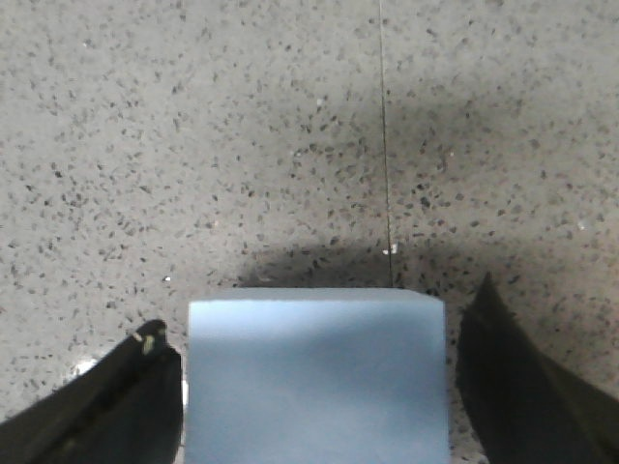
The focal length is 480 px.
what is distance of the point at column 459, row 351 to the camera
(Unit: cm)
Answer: Its depth is about 11.6 cm.
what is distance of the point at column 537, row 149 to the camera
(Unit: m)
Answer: Estimated at 0.170 m.
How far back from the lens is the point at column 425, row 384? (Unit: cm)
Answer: That's 10.6 cm.
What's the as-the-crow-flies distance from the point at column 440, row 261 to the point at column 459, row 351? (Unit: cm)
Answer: It comes to 5.5 cm.
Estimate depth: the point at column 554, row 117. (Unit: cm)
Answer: Roughly 17.2 cm from the viewpoint.
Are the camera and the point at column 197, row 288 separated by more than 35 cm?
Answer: nope
